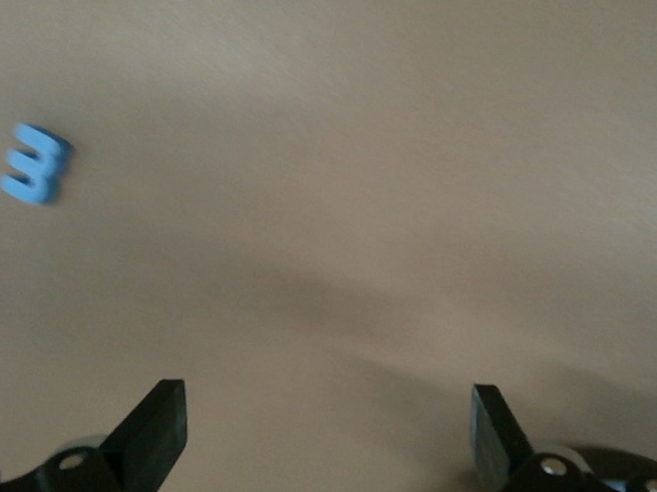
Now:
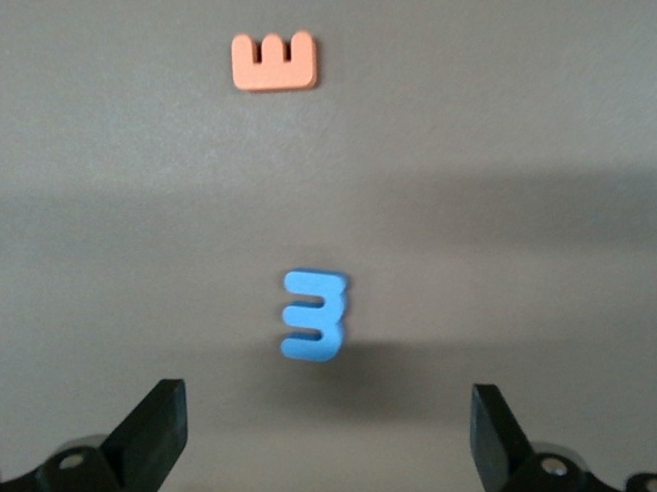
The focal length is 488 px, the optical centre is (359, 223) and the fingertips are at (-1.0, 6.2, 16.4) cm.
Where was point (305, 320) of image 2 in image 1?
[18, 164]
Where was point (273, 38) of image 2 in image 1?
out of view
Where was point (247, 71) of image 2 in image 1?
out of view
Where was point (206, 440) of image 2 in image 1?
out of view
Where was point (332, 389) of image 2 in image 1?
[32, 229]
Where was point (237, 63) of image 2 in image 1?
out of view
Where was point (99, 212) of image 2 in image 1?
out of view
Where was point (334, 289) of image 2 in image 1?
[49, 148]
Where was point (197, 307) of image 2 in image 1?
out of view
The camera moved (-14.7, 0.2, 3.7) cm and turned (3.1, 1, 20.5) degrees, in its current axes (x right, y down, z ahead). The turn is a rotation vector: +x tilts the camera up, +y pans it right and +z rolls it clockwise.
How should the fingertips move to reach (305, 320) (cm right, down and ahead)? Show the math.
In image 1: (18, 164)
Lens distortion: small
Without the rotation = (18, 164) rotated by (-3.1, -1, -20.5) degrees = (10, 316)
Shift in x = 10 − 305 = -295 px
Pixels from centre = 10 − 359 = -349 px
Depth = (focal length × move right − pixels from centre × move ahead) / shift = (488 × (-14.7) − (-349) × 3.7) / (-295) = (-7173.6 − (-1291.3)) / (-295) = -5882.3 / (-295) = 19.9 cm
Right of the camera = (x − centre x) × depth / focal length = (305 − 359) × 19.9 / 488 = -2.2 cm
Down from the camera = (y − centre y) × depth / focal length = (320 − 223) × 19.9 / 488 = 4.0 cm
From the fingertips = (right, down, depth) − fingertips = (-2.2, 4.0, 19.9) − (-1.0, 6.2, 16.4) = (-1.2, -2.2, 3.5) cm
Would closing now pinch that exact spot? no
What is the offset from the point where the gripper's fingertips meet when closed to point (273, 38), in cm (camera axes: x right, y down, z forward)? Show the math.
In image 1: out of view, so can't triangulate
Estimated depth ≈ 18.5 cm
Right of the camera = (x − centre x) × depth / focal length = (273 − 359) × 18.5 / 488 = -3.3 cm
Down from the camera = (y − centre y) × depth / focal length = (38 − 223) × 18.5 / 488 = -7.0 cm
From the fingertips = (right, down, depth) − fingertips = (-3.3, -7.0, 18.5) − (-1.0, 6.2, 16.4) = (-2.3, -13.2, 2.1) cm
Would closing now pinch that exact spot? no
